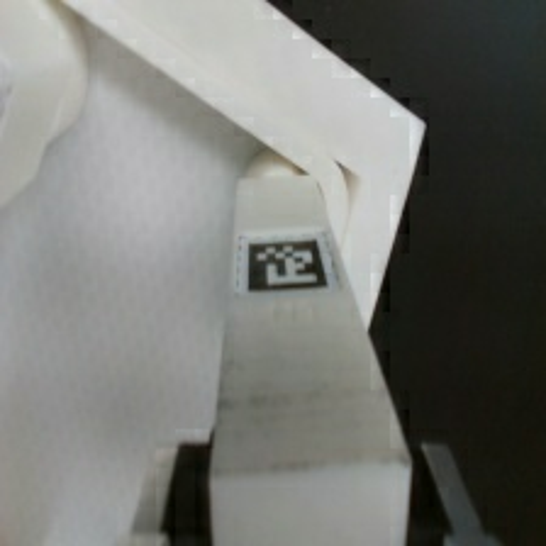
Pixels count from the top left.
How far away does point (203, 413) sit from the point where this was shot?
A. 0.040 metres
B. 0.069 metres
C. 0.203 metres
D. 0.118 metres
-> C.
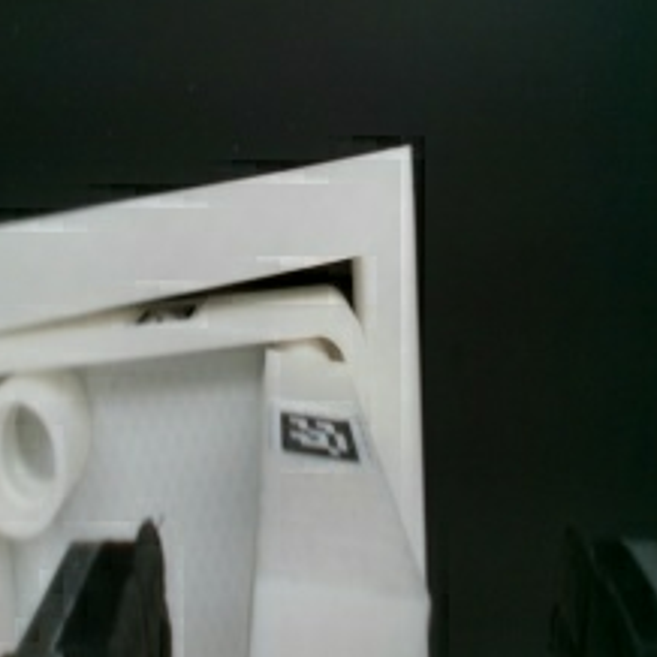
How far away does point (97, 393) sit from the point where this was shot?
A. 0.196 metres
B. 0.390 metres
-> A.
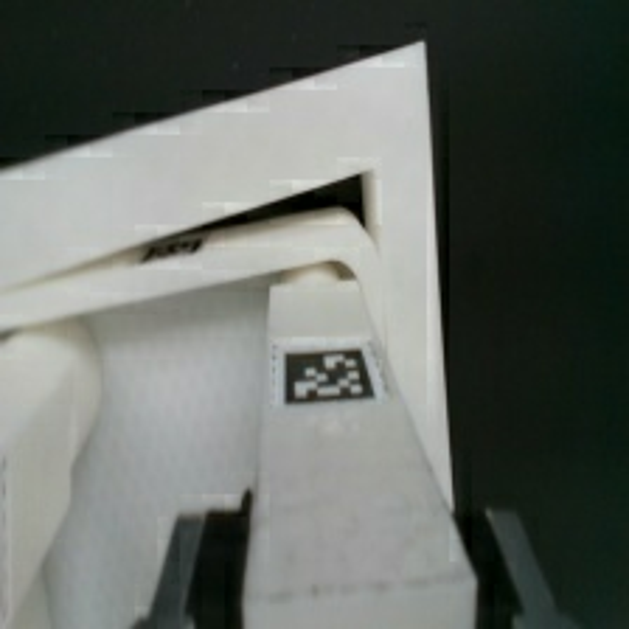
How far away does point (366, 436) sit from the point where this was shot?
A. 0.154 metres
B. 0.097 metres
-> B.
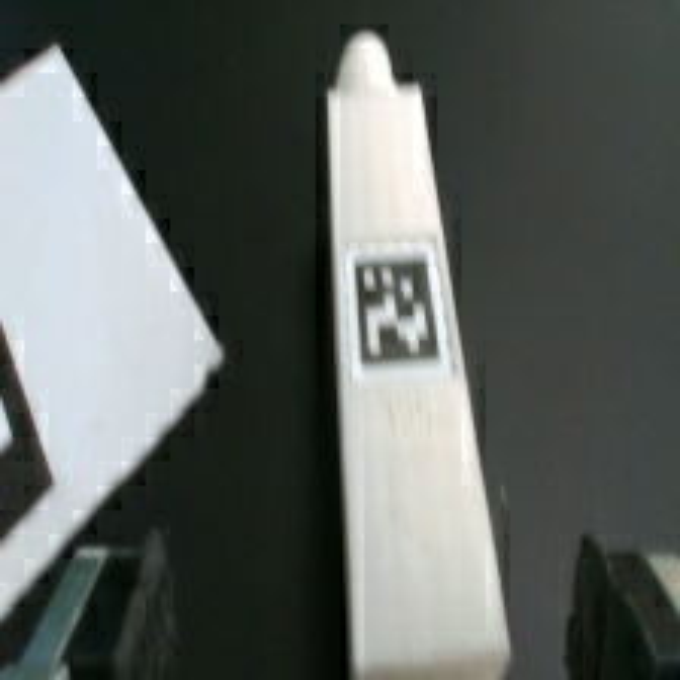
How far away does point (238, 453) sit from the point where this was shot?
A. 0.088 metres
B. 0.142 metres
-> B.
